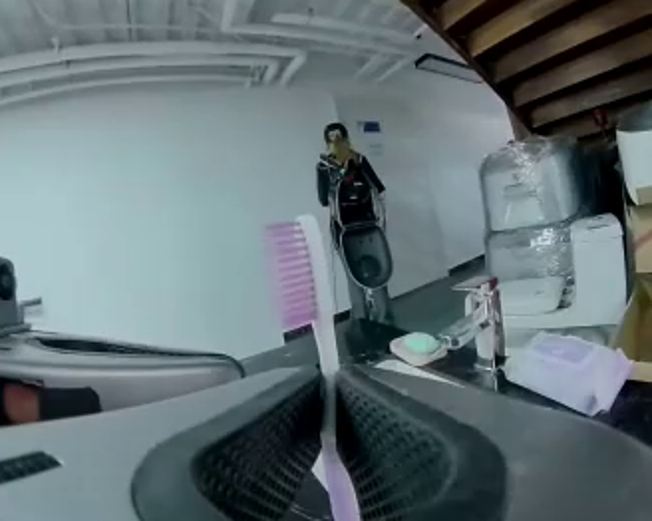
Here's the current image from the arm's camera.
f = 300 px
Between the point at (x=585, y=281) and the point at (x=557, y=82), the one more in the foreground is the point at (x=585, y=281).
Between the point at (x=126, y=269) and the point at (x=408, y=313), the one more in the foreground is the point at (x=126, y=269).
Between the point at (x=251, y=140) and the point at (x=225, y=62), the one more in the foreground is the point at (x=225, y=62).
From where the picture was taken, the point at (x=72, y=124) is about 5.6 ft away.
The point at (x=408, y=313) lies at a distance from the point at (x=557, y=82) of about 7.2 ft.
